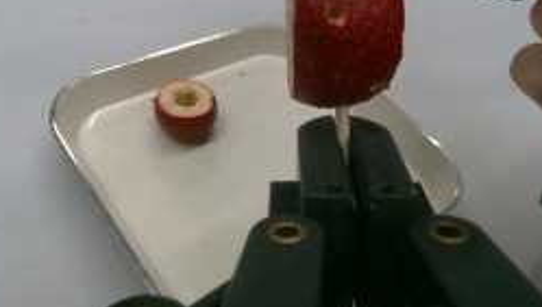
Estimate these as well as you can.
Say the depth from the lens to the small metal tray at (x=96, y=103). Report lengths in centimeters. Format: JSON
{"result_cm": 23.1}
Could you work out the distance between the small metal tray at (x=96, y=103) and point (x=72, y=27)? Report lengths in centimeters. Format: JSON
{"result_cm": 7.4}
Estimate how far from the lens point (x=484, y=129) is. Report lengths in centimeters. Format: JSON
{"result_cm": 27.5}
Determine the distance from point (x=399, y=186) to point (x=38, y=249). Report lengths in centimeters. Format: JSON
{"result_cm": 15.7}
